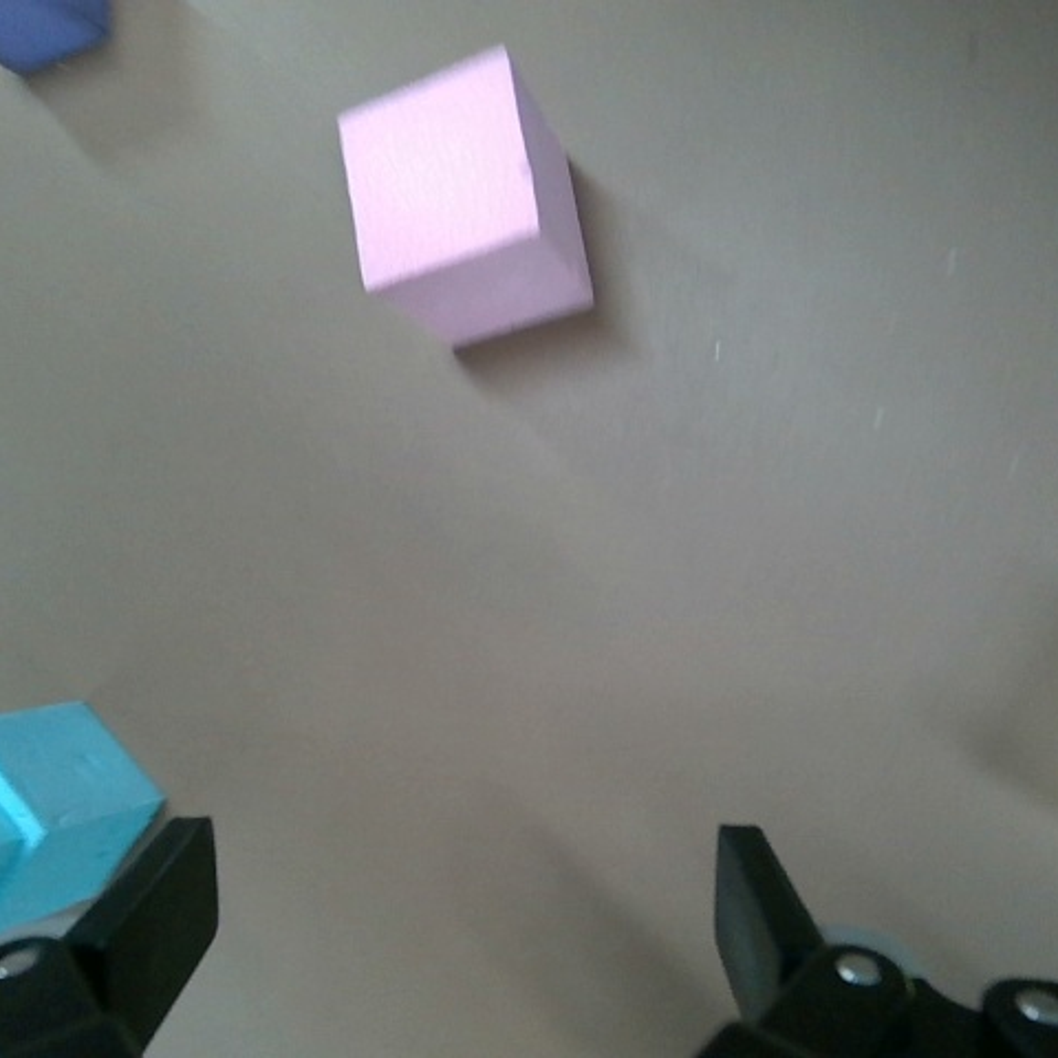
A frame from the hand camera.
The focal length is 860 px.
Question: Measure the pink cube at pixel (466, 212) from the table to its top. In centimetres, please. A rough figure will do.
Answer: 6 centimeters

